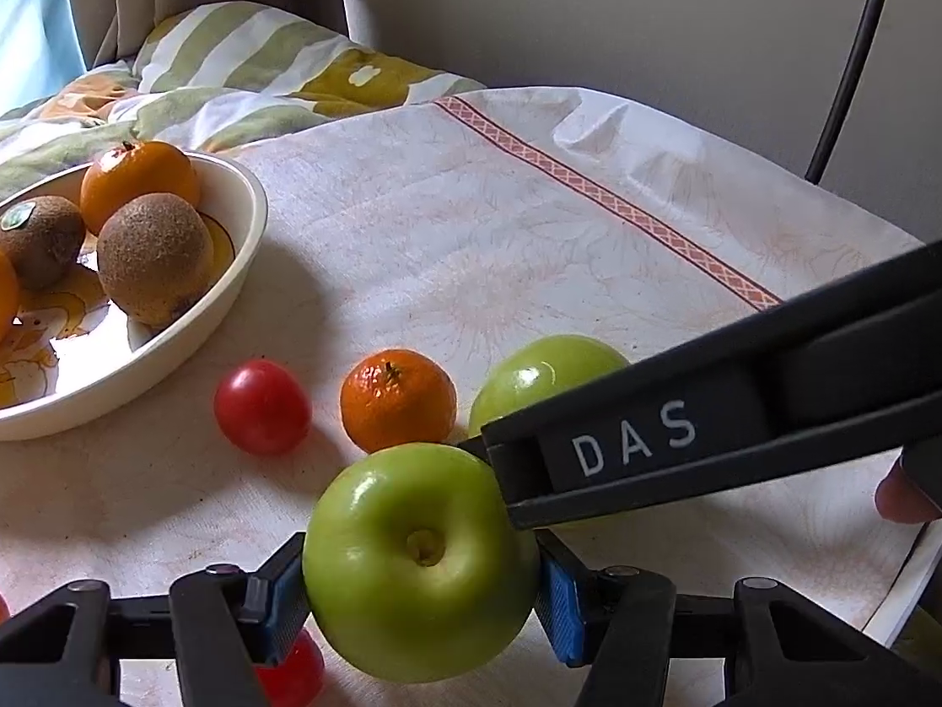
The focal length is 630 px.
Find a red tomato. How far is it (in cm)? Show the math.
Pixel: (261, 406)
Opposite edges: (230, 374), (295, 447)
Size in the image = sqrt((295 - 230)^2 + (447 - 374)^2) = 98 px
Actual size: about 3.3 cm
Distance = focal length * actual size / size in the image = 630 * 3.3 / 98 = 21.2 cm
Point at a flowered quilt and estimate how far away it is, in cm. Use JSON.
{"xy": [230, 62], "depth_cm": 93.4}
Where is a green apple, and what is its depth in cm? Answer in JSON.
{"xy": [420, 562], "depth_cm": 12.0}
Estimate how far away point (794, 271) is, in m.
0.261
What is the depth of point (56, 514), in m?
0.196
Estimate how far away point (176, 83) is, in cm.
95.9
